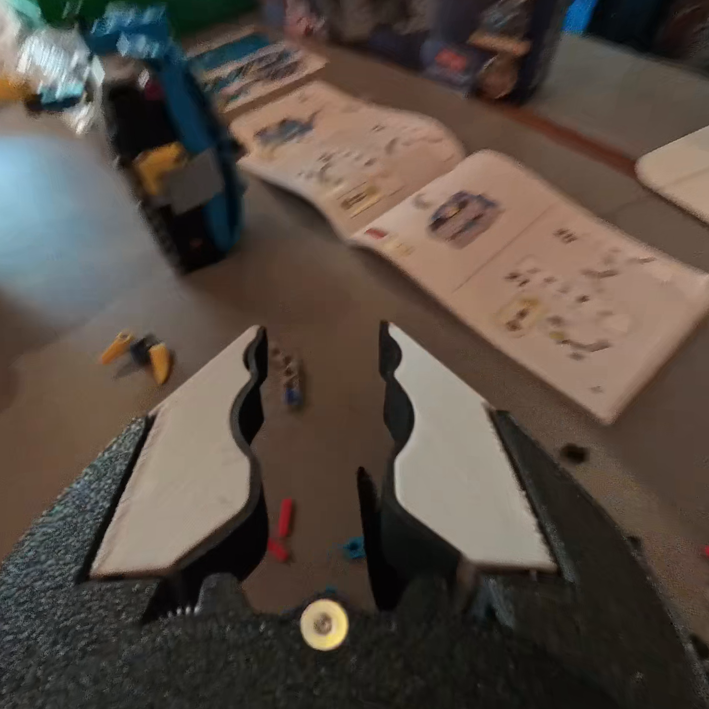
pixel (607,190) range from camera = 12.1 in
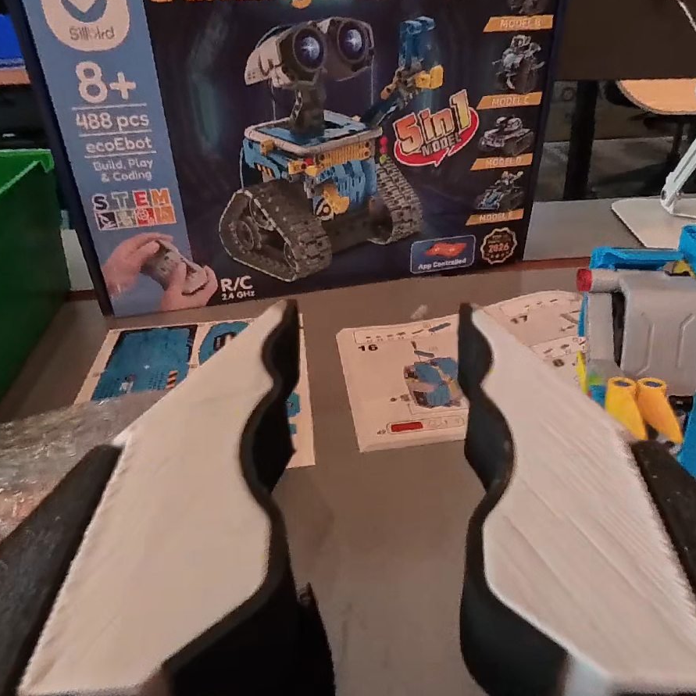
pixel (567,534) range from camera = 3.0 in
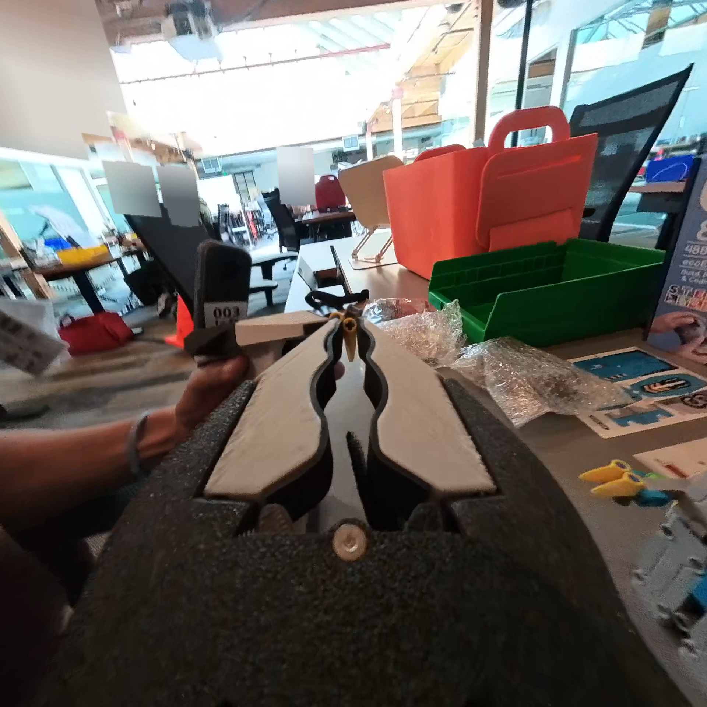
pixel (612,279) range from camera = 15.2 in
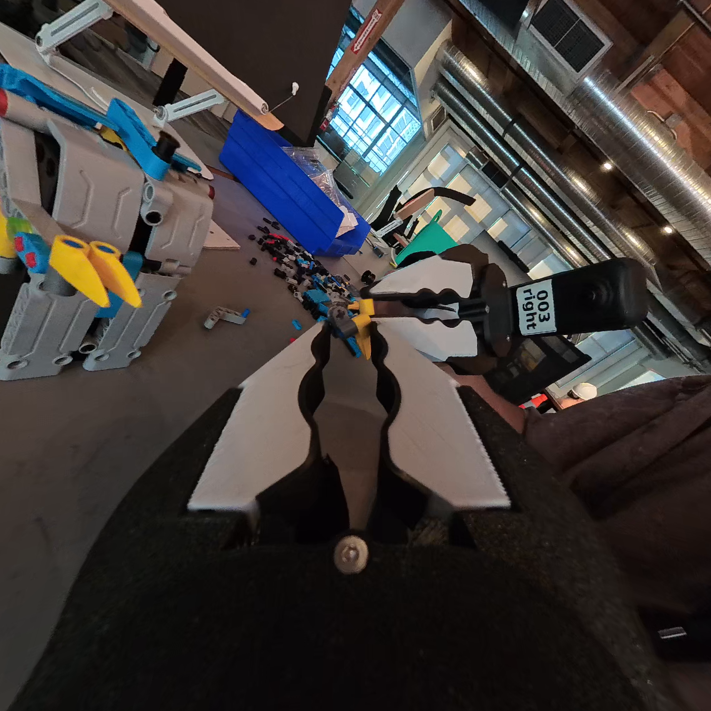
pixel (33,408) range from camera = 5.6 in
